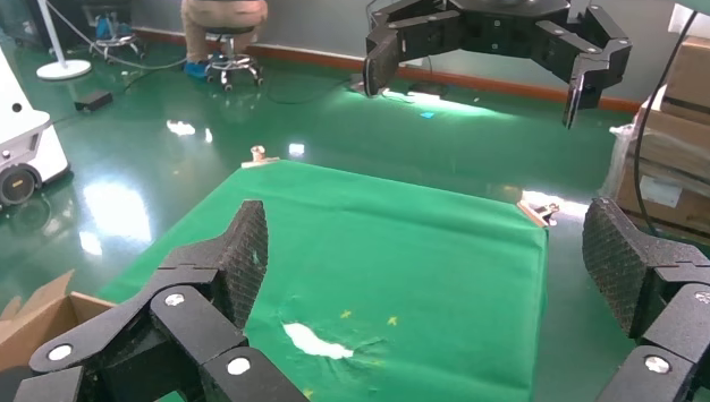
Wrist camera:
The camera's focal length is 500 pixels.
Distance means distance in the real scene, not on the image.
Checking: how far is the point at x=672, y=347 from the point at x=104, y=392? A rough figure will do.
roughly 107 mm

Give me the depth of the point at x=254, y=394. A rough figure will do.
roughly 83 mm

I'm trying to figure out if the point at x=608, y=257 or the point at x=74, y=365 is closer to the camera. Which?
the point at x=74, y=365

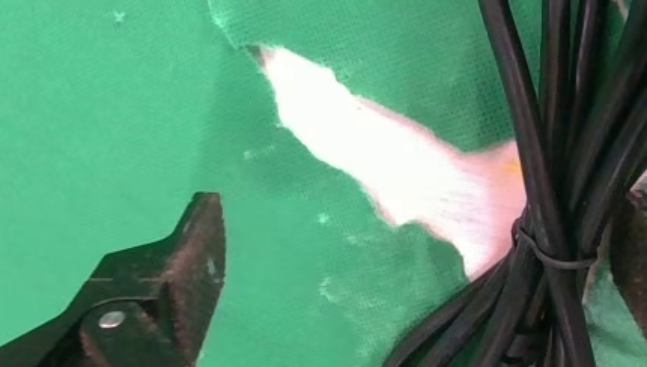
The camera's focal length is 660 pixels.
Checking: how far is the point at x=191, y=124 from the point at x=286, y=298? A rough figure will do.
roughly 61 mm

Give me the depth of the point at x=71, y=30. A rough figure will do.
roughly 211 mm

I'm trying to figure out if the point at x=33, y=187 or the point at x=191, y=124 is closer to the camera. Which?
the point at x=191, y=124

